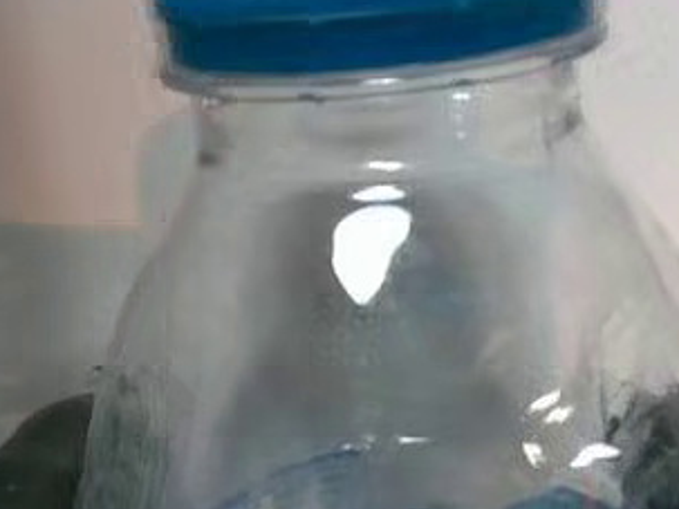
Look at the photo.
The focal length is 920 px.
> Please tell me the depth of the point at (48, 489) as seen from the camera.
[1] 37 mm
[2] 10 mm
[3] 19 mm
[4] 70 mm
[4] 70 mm
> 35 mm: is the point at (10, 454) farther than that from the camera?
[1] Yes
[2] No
[1] Yes
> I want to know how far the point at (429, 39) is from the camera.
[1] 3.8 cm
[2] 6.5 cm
[2] 6.5 cm
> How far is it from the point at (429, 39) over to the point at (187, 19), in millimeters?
17 mm
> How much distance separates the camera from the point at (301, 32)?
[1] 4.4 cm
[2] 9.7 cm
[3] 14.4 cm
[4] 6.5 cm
[4] 6.5 cm
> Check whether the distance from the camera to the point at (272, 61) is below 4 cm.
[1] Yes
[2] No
[2] No
